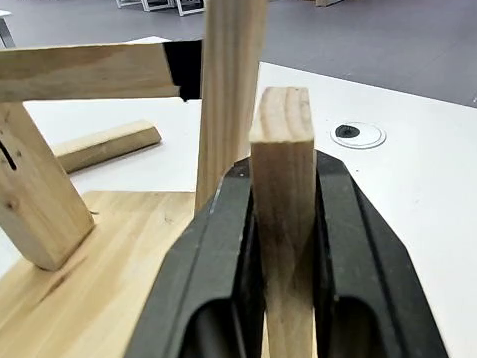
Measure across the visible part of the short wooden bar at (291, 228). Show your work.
Physical size ≈ 1.2 cm
Edge pixels: (258, 228), (313, 228)
Apparent size = 313 - 258 = 55 px
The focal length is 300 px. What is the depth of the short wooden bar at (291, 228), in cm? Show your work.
Depth = focal length × physical size / apparent size = 300 × 1.2 / 55 = 6.5 cm
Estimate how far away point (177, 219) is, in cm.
20.5
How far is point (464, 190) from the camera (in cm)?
23.8
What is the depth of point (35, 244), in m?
0.175
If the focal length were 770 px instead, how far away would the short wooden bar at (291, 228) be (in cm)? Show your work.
Depth = focal length × physical size / apparent size = 770 × 1.2 / 55 = 16.8 cm
